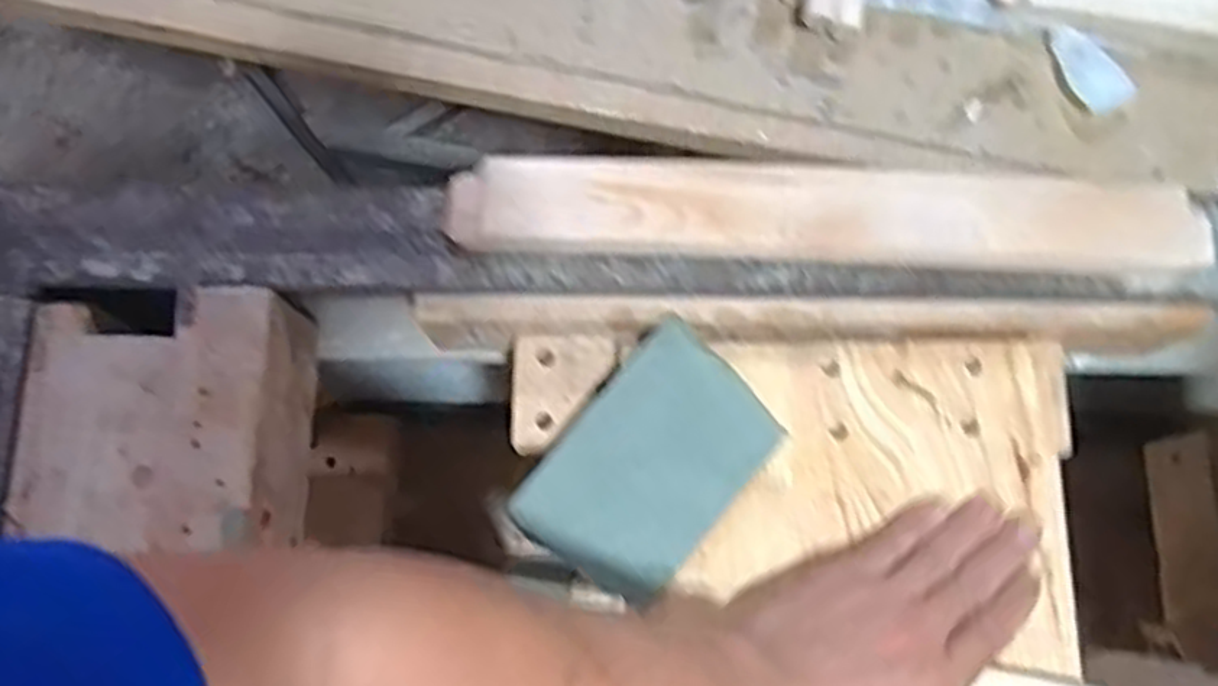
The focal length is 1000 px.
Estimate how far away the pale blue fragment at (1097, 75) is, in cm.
61.8
